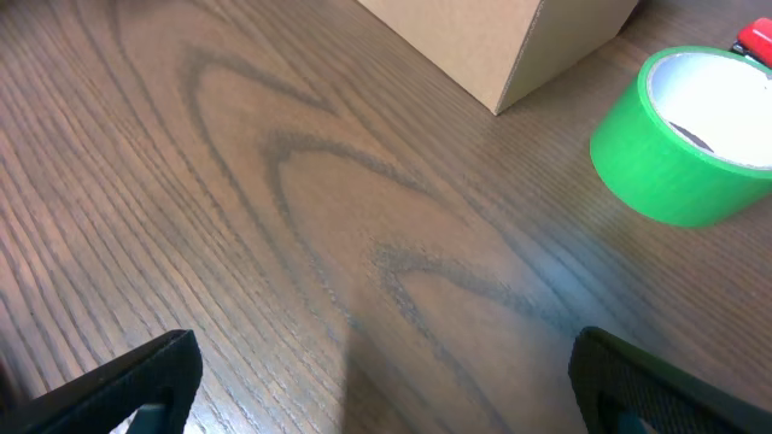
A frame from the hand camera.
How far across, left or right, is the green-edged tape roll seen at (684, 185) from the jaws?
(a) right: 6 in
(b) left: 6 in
(a)

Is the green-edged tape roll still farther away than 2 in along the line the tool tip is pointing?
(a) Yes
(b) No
(a)

